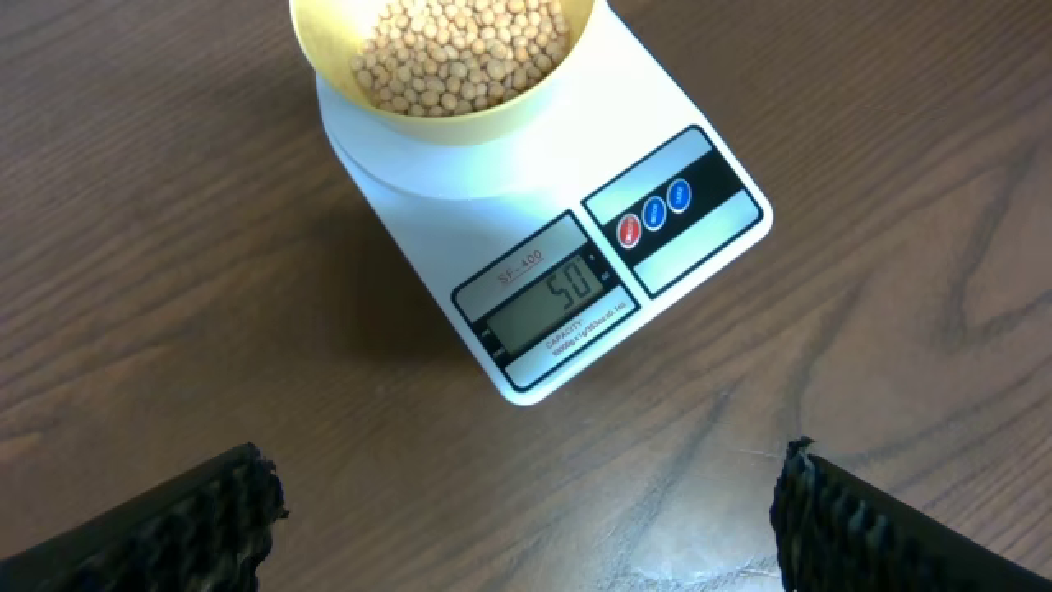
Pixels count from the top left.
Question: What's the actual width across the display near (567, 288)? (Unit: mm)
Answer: about 20 millimetres

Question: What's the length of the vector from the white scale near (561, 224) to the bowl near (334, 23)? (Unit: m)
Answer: about 0.124 metres

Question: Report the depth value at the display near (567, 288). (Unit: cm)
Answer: about 24.1 centimetres

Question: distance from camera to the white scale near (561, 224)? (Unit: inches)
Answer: about 9.6 inches

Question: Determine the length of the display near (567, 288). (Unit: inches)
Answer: about 2.0 inches

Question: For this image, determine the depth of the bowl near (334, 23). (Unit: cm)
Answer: about 21.3 centimetres

